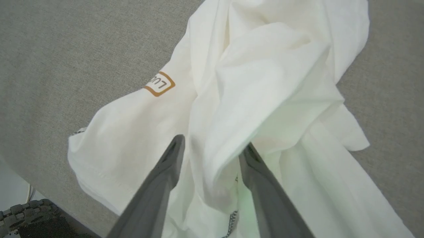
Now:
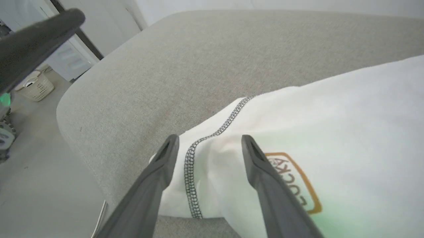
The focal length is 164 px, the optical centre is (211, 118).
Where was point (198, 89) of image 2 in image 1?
[76, 48]
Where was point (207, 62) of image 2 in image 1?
[87, 14]
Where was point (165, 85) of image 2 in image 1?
[41, 43]
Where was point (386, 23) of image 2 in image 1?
out of view
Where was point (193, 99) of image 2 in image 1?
[71, 61]
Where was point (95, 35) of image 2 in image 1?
out of view
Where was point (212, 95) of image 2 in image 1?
[89, 56]
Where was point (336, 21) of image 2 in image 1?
out of view
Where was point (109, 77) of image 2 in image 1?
out of view
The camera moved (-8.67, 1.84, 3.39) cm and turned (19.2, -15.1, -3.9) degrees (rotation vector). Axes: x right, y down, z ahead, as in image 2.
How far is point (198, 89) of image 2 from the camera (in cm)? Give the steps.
In image 1: (76, 48)
Lens distortion: too large to triangulate
Depth by eye ≈ 21.5 cm
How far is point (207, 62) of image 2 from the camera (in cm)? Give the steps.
In image 1: (87, 14)
Lens distortion: too large to triangulate
Depth by eye ≈ 24.2 cm
